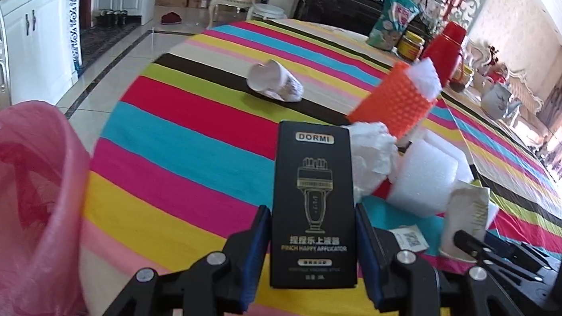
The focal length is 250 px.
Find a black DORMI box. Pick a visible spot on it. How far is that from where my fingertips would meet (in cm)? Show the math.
Where the fingertips would meet: at (311, 215), depth ≈ 13.1 cm
Black DORMI box: at (313, 200), depth ≈ 11.5 cm
Ahead = object depth − fingertip depth = 11.5 − 13.1 = -1.6 cm
Right of the fingertips ≈ 0.1 cm
Down from the fingertips ≈ -1.1 cm
Distance = √(ahead² + right² + down²) = √((-1.6)² + 0.1² + (-1.1)²) = 1.9 cm
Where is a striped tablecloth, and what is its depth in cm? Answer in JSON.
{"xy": [184, 136], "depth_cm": 24.9}
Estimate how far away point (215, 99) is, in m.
0.314
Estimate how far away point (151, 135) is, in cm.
23.2
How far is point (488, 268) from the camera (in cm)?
14.0
